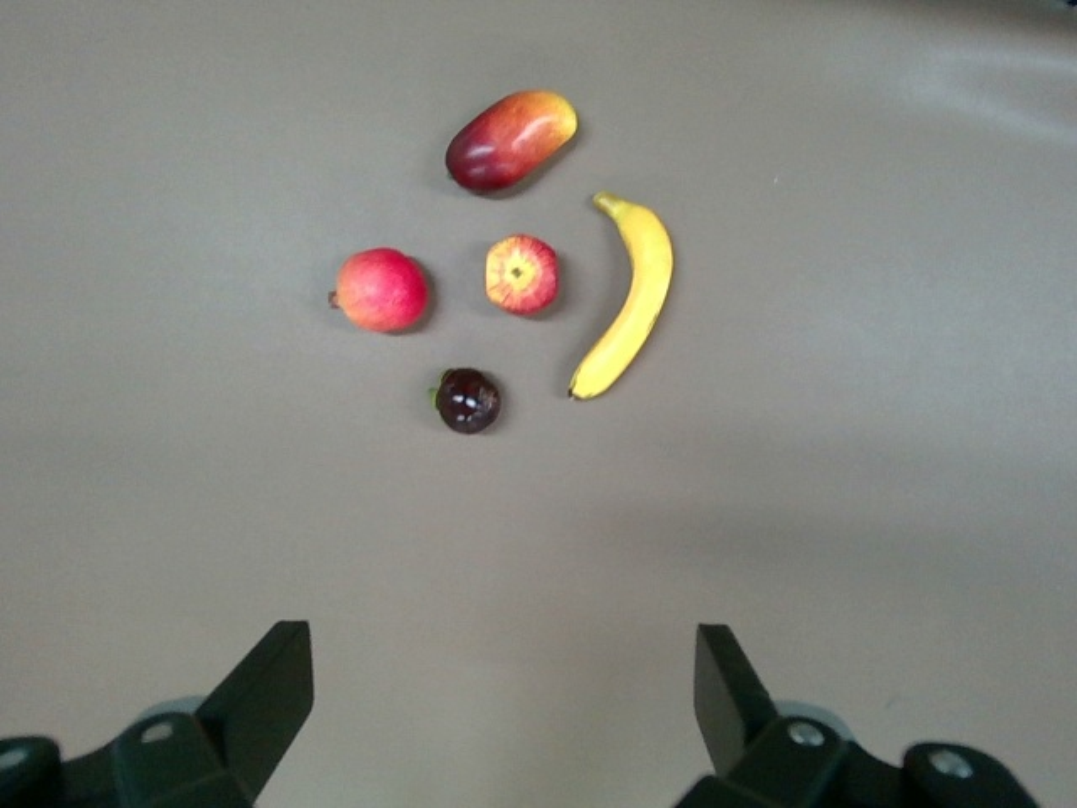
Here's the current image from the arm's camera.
Is the apple less than 1 in in width?
Options: Yes | No
Answer:
No
Using the wrist camera's axes, express the position of the banana seen at (635, 298) relative to the apple seen at (520, 271) as left/right, up/down and forward/back distances.
Options: left: 4.0 in, down: 0.7 in, forward: 1.0 in | right: 4.0 in, down: 0.7 in, forward: 1.0 in
Answer:
right: 4.0 in, down: 0.7 in, forward: 1.0 in
